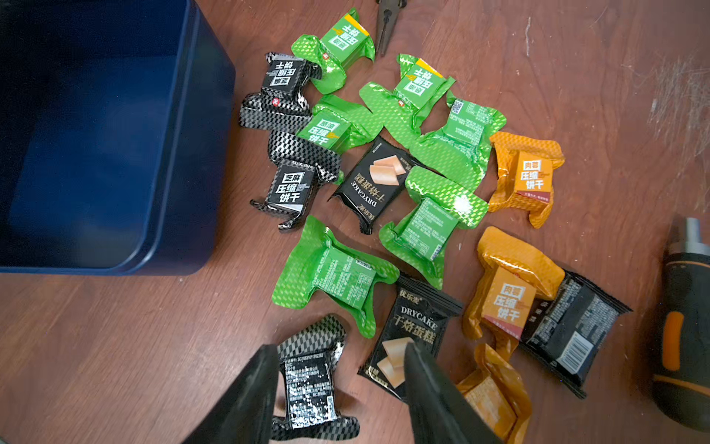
<question>Give the along-axis distance from the fingertip plane to the green packet at column 329, row 267. [centimetres]</question>
<answer>In the gripper's forward direction, the gap from the tips to the green packet at column 329, row 267 measures 9.3 centimetres.</answer>
<question>what's the forward distance to the checkered black packet at column 309, row 353 from the fingertips along the gripper's pointing direction
[centimetres]</question>
<answer>The along-axis distance from the fingertips to the checkered black packet at column 309, row 353 works out to 5.9 centimetres.</answer>
<question>Which direction, left or right, aligns the end effector with the green packet at column 329, row 267?</question>
<answer>Aligning the TCP with the green packet at column 329, row 267 requires a shift to the left.</answer>
<question>left or right of the gripper, the checkered black packet at column 309, row 353?</question>
<answer>To line up with the checkered black packet at column 309, row 353, the gripper must shift left.</answer>
